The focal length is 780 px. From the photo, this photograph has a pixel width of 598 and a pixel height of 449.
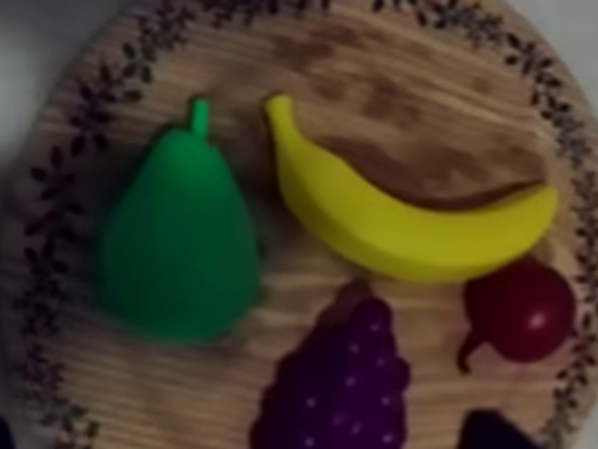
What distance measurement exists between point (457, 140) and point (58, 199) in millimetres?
184

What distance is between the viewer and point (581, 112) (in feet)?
1.226

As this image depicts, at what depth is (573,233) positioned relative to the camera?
0.377 m

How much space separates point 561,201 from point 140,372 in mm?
220

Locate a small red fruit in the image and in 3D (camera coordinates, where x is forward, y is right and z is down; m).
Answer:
(523, 312), at (0.334, 0.101, 0.039)

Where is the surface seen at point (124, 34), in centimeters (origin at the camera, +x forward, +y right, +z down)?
(30.4, -7.1, -7.8)

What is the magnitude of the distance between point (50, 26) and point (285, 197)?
0.397 feet

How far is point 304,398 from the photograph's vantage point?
0.310m

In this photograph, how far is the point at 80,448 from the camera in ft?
1.003

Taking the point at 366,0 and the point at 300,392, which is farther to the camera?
the point at 366,0

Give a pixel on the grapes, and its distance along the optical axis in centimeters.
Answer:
(332,426), 30.1 centimeters

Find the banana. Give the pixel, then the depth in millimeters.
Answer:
(412, 215), 320 millimeters

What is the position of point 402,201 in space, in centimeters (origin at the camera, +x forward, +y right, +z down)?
(35.4, 4.7, -1.1)

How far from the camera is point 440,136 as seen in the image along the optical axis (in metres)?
0.358

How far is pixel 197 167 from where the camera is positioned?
28.4 cm

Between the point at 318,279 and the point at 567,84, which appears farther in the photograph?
the point at 567,84

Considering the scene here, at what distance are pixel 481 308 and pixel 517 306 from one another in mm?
20

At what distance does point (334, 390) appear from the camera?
306 mm

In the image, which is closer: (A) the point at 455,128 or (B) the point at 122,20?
(B) the point at 122,20

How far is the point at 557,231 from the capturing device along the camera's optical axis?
1.231ft

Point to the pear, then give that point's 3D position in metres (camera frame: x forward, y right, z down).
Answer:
[179, 245], at (0.276, -0.043, 0.007)
